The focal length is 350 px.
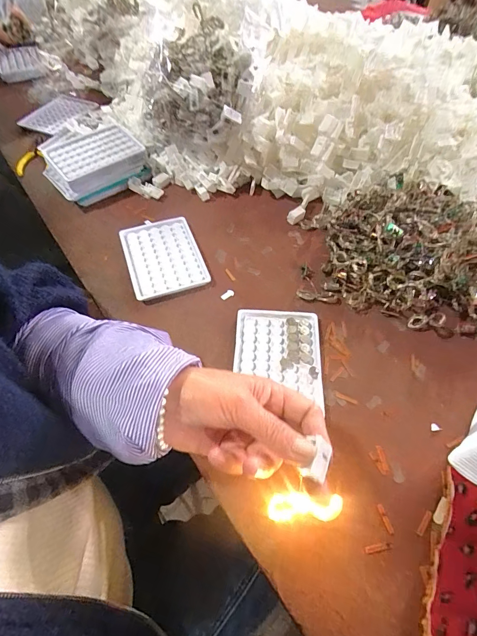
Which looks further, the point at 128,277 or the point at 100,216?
the point at 100,216

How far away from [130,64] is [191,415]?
82.2 cm

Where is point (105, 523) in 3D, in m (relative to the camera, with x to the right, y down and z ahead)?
(-0.140, 0.217, 0.365)

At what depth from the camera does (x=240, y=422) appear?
24.6 cm

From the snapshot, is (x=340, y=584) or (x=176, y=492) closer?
(x=340, y=584)

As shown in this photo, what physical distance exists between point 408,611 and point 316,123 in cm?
56.7

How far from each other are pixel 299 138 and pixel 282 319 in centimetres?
28.7

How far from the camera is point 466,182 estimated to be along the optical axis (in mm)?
509

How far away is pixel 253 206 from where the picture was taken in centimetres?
55.1

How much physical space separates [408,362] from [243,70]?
0.461 m

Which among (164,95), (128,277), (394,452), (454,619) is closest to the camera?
(454,619)

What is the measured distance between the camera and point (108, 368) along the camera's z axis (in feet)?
0.867

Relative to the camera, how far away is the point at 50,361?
0.302 m

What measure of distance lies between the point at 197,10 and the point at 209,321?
1.664 feet

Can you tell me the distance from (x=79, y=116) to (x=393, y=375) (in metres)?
0.754

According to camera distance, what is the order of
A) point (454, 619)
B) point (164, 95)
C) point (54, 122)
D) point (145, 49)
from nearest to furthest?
point (454, 619), point (164, 95), point (54, 122), point (145, 49)

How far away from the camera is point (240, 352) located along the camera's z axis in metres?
0.395

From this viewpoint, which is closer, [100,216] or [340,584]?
[340,584]

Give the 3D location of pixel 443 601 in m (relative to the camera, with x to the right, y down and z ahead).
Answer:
(0.157, 0.217, 0.264)

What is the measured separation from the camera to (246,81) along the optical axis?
0.485 m

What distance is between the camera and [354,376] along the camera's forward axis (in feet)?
1.231

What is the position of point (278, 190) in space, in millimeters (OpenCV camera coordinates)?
(63, -201, 545)

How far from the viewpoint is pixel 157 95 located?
20.11 inches
